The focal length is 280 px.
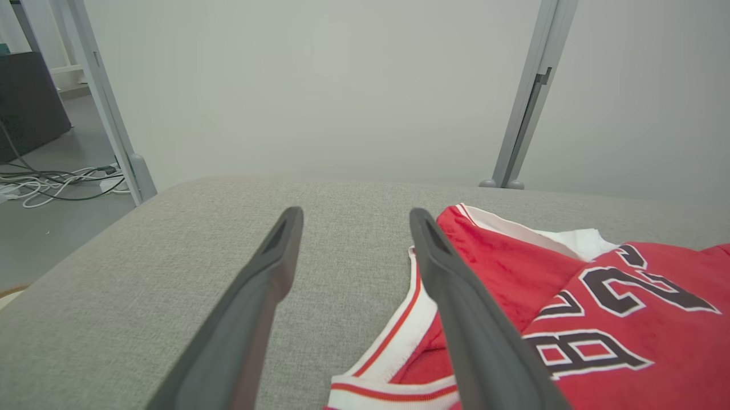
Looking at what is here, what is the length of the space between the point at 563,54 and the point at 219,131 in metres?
0.79

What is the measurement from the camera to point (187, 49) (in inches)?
23.63

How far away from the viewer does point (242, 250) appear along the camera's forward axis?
0.873 feet

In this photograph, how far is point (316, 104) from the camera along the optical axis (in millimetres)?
634

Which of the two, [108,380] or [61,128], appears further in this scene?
[61,128]

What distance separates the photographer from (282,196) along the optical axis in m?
0.36

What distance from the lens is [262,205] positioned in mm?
340

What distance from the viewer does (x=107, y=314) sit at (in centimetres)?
20.5

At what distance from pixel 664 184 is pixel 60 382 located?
105.1 centimetres

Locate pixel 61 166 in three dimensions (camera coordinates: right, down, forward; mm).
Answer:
(-1336, -139, 1165)

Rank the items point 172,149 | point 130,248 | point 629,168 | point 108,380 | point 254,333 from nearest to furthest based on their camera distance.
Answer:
1. point 254,333
2. point 108,380
3. point 130,248
4. point 629,168
5. point 172,149

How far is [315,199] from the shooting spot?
35.4 centimetres

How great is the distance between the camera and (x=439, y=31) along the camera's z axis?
53.5 cm

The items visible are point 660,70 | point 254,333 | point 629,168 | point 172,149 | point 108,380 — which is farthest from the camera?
point 172,149

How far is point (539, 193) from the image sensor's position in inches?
15.24

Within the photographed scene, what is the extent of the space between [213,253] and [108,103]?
2.449 feet

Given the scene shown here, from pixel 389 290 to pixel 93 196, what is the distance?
127.8 cm

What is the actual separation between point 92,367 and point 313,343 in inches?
5.70

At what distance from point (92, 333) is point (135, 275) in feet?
0.19

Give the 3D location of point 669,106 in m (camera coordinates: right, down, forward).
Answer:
(0.647, -0.195, 0.556)

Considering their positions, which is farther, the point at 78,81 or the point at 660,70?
the point at 78,81

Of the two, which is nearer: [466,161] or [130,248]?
[130,248]

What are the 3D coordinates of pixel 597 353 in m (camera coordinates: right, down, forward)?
(0.133, 0.089, 0.153)
